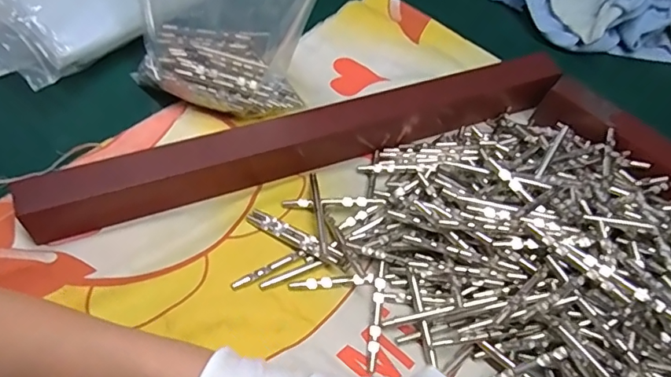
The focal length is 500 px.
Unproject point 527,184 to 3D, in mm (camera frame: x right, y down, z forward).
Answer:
(127, -2, 349)

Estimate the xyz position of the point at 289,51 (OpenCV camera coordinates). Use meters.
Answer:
(-0.034, -0.098, 0.360)

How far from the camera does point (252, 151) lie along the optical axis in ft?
1.055

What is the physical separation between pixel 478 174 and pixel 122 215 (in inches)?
9.59

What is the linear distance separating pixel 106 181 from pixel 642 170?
36.2 centimetres

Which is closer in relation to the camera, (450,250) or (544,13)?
(450,250)

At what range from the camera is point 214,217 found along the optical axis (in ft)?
1.056

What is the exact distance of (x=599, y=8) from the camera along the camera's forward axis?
463 millimetres

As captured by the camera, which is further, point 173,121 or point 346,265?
point 173,121

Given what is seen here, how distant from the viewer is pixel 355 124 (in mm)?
362

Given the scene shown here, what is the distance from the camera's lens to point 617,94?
20.00 inches

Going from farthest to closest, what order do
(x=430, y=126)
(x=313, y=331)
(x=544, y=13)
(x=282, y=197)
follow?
(x=544, y=13) → (x=430, y=126) → (x=282, y=197) → (x=313, y=331)

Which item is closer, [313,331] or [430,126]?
[313,331]

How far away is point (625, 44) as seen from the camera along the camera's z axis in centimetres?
48.5

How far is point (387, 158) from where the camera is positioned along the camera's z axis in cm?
37.5

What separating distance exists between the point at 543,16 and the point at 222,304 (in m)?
0.410

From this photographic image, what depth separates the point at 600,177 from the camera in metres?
0.360

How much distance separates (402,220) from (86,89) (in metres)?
0.262

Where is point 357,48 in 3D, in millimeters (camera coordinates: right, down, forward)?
(17, -123, 449)

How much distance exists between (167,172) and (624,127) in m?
0.325

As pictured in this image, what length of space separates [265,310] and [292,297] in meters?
0.019

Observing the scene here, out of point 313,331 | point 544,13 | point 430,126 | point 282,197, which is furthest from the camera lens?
point 544,13

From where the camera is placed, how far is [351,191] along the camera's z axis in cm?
35.4
